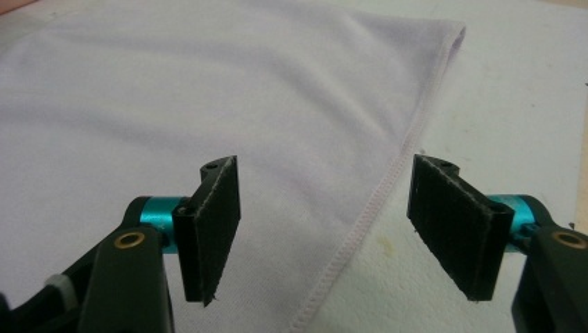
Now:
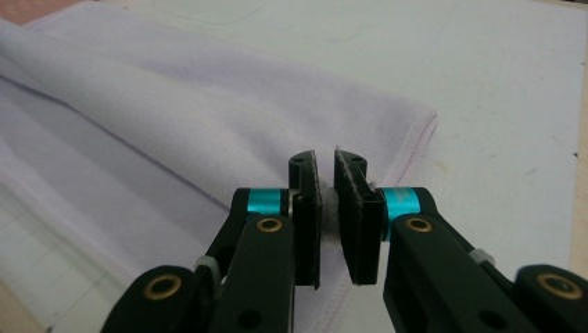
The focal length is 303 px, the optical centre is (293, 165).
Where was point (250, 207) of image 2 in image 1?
on the gripper
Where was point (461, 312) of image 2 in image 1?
on the gripper
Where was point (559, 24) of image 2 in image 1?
[560, 30]
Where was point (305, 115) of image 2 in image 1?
hidden
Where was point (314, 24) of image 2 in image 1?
[263, 33]
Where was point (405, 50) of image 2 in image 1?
[366, 67]
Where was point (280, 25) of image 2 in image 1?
[224, 35]
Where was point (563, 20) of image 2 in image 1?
[565, 25]
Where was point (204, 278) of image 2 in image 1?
on the gripper
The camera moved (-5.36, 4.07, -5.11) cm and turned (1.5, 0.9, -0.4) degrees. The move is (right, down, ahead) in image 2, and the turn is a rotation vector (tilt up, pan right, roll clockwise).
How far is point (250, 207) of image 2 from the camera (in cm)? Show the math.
In image 1: it moves with the camera, so can't triangulate
Depth ≈ 8.0 cm
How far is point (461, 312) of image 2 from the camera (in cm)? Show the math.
In image 1: it moves with the camera, so can't triangulate
Depth ≈ 4.4 cm
